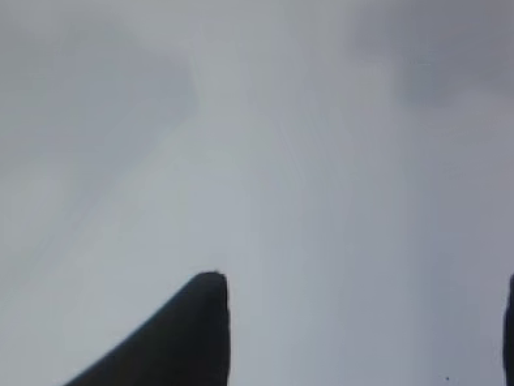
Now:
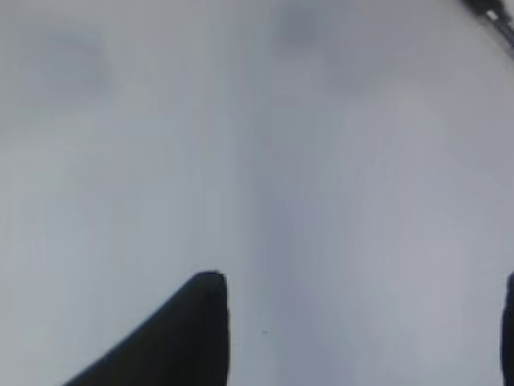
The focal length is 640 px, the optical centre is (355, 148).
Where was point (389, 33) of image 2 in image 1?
out of view
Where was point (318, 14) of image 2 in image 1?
[507, 57]
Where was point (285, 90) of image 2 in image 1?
[473, 134]
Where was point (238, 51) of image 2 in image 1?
[427, 97]
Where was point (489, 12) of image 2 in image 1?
out of view
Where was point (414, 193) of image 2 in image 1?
out of view
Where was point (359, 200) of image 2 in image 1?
out of view
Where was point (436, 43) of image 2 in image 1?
out of view
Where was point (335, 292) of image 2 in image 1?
out of view
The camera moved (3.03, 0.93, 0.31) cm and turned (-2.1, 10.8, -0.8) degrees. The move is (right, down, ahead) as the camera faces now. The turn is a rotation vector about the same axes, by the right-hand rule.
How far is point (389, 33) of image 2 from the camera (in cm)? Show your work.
In image 1: out of view, so can't triangulate
Estimated depth ≈ 30.0 cm
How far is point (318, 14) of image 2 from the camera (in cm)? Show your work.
In image 1: (507, 57)
Lens distortion: small
Corrected for the turn = (507, 57) rotated by (2.1, -10.8, 0.8) degrees = (385, 37)
Parallax in x = 385 − 318 = 67 px
Pixels from centre = 385 − 355 = 30 px
Depth = (focal length × move right − pixels from centre × move ahead) / parallax = (640 × 3.03 − 30 × 0.31) / 67 = (1939.2 − 9.3) / 67 = 1929.9 / 67 = 28.8 cm
